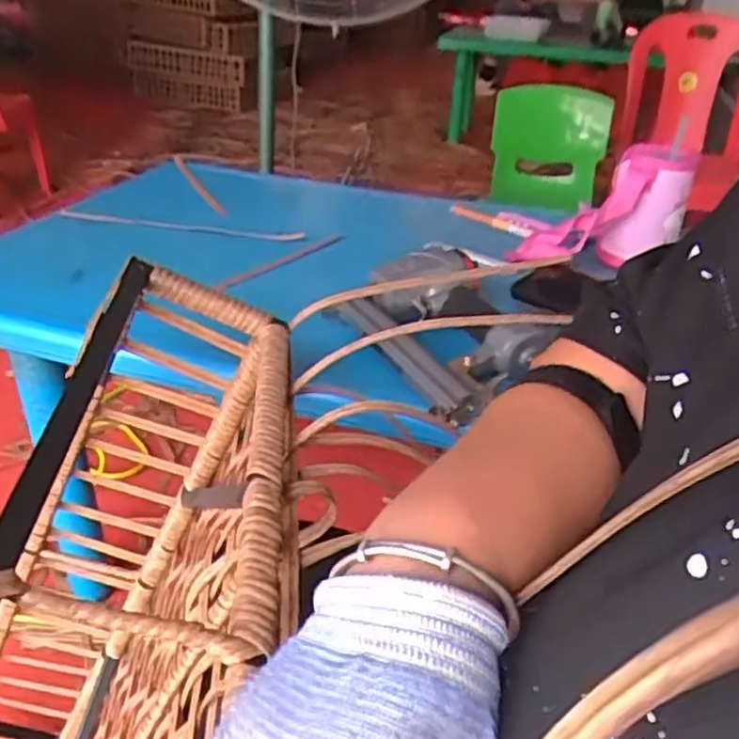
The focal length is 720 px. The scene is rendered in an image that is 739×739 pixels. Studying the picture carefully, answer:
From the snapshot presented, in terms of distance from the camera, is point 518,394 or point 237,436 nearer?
point 518,394

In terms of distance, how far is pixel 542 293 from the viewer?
0.858 m

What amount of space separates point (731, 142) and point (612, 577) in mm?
2200

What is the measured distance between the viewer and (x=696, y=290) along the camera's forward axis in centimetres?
29.2

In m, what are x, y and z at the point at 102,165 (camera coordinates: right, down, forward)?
(-0.947, -0.721, 2.564)

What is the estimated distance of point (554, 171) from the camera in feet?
6.349

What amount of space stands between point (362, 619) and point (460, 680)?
0.118 feet

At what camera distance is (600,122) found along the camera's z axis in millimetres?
1869

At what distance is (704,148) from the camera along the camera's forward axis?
2.090 meters

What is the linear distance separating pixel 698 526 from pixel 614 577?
2.9 cm

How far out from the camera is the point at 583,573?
229 millimetres

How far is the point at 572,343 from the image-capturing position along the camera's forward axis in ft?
1.183

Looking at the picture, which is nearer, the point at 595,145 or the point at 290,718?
the point at 290,718

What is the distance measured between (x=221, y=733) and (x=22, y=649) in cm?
65.4

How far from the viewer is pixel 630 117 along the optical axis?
82.71 inches

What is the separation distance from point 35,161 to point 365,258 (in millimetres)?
1760

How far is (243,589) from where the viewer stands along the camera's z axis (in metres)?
0.345

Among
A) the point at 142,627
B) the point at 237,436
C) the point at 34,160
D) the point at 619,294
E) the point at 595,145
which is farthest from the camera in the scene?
the point at 34,160

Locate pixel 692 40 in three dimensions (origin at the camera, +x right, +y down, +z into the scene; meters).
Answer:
(0.908, -0.924, 2.036)

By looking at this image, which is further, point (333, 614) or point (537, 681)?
point (333, 614)

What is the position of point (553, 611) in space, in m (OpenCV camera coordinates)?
(0.059, 0.078, 0.232)

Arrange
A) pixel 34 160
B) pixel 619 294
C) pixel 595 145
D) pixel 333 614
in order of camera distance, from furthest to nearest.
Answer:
1. pixel 34 160
2. pixel 595 145
3. pixel 619 294
4. pixel 333 614

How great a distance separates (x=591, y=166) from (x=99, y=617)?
6.278 feet
